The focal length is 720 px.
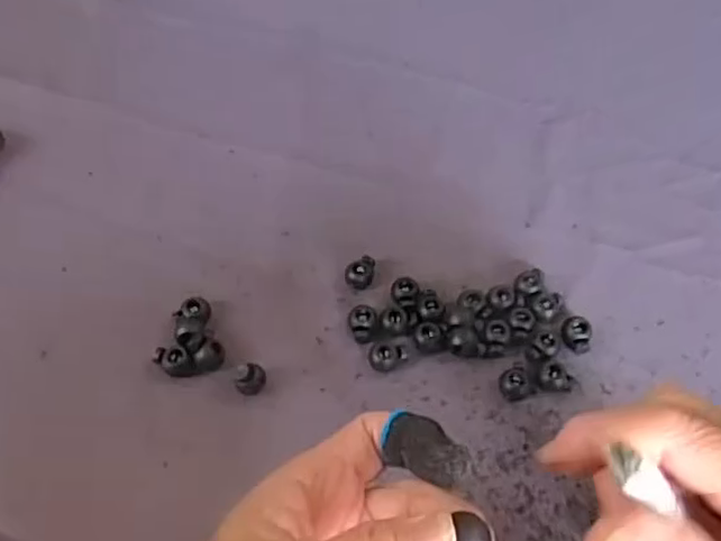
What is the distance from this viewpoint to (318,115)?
0.48 m

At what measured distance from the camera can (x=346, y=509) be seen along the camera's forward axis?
0.25 meters

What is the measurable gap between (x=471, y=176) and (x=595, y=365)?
0.476 feet

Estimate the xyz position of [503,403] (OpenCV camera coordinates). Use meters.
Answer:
(0.072, 0.067, 0.364)

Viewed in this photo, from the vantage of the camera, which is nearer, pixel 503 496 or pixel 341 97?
pixel 503 496

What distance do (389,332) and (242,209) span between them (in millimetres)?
122

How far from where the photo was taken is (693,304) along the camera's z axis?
0.41 meters

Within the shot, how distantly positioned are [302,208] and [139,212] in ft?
0.32

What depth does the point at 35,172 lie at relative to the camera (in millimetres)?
446

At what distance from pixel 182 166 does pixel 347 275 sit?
13.1 centimetres

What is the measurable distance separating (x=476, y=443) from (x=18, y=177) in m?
0.32

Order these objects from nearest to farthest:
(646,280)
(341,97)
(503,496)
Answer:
(503,496) → (646,280) → (341,97)

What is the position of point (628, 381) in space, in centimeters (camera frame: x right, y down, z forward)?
(13.9, 5.7, 37.4)

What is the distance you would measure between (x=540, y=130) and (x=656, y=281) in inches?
5.24

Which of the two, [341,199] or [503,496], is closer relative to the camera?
[503,496]

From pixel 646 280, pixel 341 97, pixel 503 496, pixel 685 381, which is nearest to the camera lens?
pixel 503 496

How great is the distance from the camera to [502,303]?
390mm

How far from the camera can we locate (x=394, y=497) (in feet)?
0.82

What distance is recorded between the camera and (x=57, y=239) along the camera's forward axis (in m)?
0.42

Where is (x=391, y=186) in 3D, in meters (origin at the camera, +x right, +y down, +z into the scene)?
(0.019, -0.052, 0.448)

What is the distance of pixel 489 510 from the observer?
33.2 centimetres

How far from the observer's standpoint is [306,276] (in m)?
0.41
